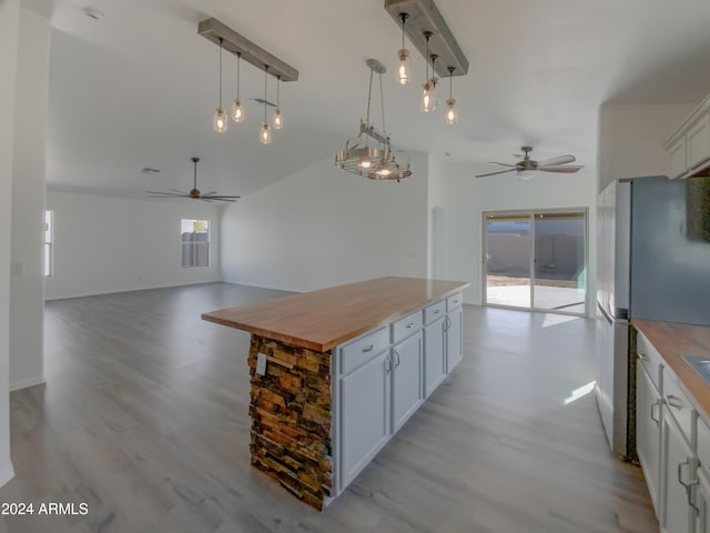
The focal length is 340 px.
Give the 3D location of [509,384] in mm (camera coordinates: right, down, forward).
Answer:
(1471, 1123, 3236)

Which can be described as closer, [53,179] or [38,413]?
[38,413]

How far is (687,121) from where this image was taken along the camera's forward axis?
5.80 ft

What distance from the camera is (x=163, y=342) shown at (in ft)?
14.8

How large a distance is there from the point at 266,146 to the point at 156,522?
240 inches

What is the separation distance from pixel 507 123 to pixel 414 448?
351 cm

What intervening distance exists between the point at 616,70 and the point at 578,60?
28 cm

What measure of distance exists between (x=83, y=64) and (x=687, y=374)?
516 centimetres

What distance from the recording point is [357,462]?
1.88 meters

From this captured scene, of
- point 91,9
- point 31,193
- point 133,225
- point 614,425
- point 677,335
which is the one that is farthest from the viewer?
point 133,225

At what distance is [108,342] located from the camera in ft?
14.7

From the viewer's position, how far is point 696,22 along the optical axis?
1799 millimetres

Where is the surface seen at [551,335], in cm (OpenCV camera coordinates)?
(282, 99, 487)

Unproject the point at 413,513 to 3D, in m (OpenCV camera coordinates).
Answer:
(0.29, 1.24, 1.72)

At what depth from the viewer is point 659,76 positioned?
2.33 metres

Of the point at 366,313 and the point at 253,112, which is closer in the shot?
the point at 366,313

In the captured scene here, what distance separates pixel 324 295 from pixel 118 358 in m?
2.78

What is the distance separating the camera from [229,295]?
8352 mm

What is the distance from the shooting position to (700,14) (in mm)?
1741

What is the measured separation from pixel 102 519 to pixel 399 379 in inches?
67.9

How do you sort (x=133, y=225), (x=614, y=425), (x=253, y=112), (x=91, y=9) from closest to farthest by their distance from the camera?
(x=614, y=425) → (x=91, y=9) → (x=253, y=112) → (x=133, y=225)

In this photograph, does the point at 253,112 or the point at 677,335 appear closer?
the point at 677,335

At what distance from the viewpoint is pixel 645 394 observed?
1857 millimetres
